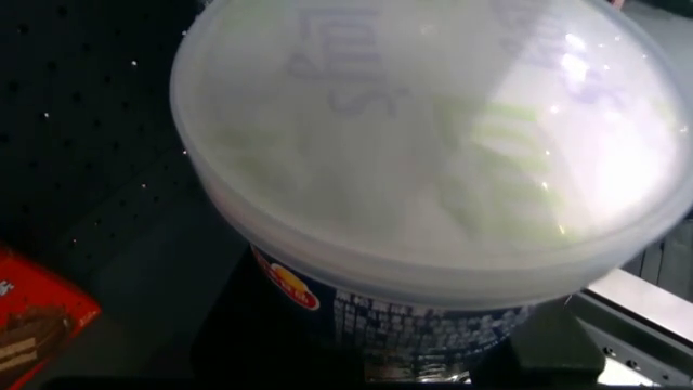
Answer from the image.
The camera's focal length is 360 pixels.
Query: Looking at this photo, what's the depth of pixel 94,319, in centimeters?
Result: Estimated at 28.6 centimeters.
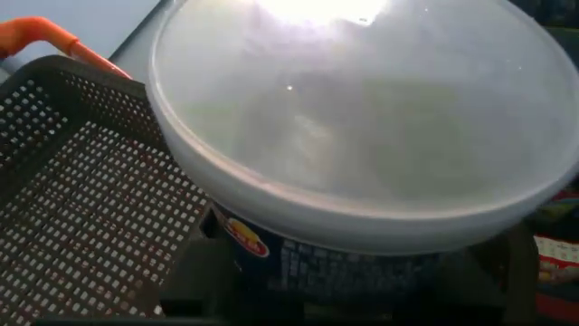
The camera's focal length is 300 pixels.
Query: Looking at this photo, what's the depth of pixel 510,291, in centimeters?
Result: Estimated at 19.4 centimeters.
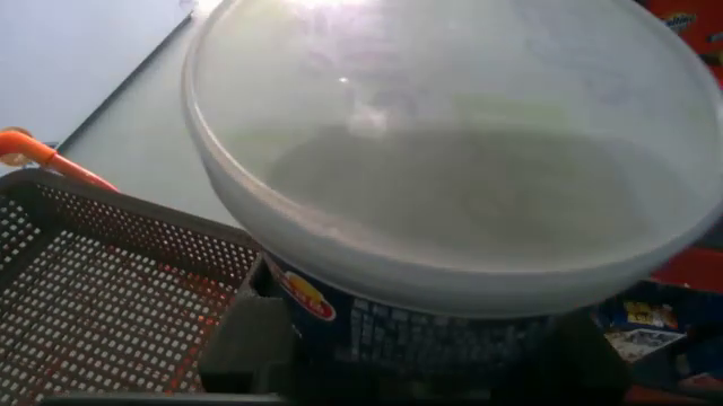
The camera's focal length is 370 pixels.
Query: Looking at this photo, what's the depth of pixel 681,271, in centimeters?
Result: Estimated at 33.8 centimeters.
